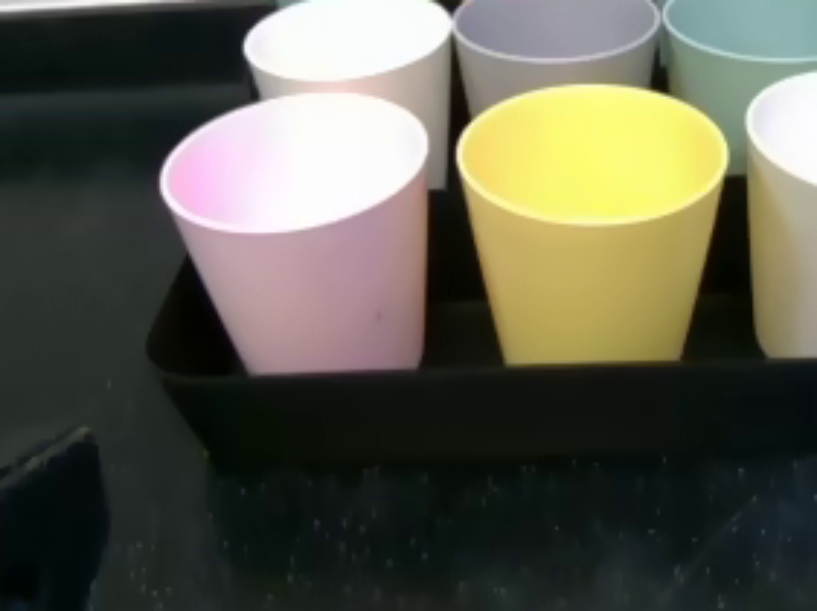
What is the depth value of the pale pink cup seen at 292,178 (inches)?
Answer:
11.9 inches
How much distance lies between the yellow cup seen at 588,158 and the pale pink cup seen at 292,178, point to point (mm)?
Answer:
95 millimetres
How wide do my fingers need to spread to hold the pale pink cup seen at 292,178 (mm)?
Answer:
69 millimetres
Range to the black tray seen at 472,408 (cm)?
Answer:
27.0 centimetres
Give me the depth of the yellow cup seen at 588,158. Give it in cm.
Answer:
30.3 centimetres
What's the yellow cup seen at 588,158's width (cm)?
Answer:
6.5 centimetres
